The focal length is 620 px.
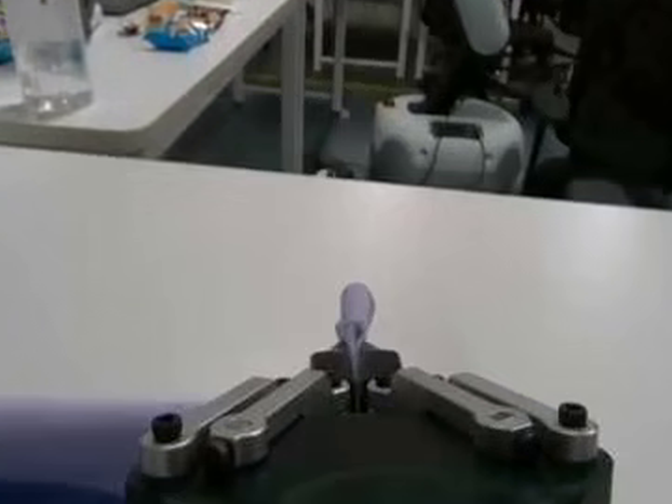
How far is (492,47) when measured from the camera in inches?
81.48

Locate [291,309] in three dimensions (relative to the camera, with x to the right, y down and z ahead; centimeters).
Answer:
(-2.7, 3.6, 38.1)

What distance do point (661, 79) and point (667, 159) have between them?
16.9 cm

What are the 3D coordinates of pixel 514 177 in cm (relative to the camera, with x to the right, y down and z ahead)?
(64.7, -26.8, 220.2)

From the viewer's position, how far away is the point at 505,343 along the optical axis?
35.9cm

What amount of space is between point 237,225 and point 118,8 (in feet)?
2.619

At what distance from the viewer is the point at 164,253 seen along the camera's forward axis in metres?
0.431

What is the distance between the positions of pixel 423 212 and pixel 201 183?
187 mm

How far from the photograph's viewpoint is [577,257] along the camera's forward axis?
17.38 inches

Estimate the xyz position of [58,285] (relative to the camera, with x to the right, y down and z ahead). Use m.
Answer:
(-0.173, 0.021, 0.396)

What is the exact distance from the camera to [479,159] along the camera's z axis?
2088 mm

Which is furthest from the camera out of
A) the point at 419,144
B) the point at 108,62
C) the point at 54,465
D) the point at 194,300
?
the point at 419,144

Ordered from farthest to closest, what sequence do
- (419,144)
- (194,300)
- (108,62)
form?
(419,144) → (108,62) → (194,300)

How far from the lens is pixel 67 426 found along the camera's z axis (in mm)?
291

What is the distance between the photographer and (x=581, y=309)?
0.388m

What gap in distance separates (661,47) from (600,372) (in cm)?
108.6

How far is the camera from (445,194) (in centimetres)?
52.1

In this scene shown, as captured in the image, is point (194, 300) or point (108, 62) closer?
point (194, 300)

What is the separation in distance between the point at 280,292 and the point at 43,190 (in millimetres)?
237

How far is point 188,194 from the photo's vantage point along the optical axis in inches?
19.91

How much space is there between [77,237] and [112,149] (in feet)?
0.671

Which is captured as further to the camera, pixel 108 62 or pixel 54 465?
pixel 108 62

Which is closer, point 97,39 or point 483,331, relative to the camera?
point 483,331
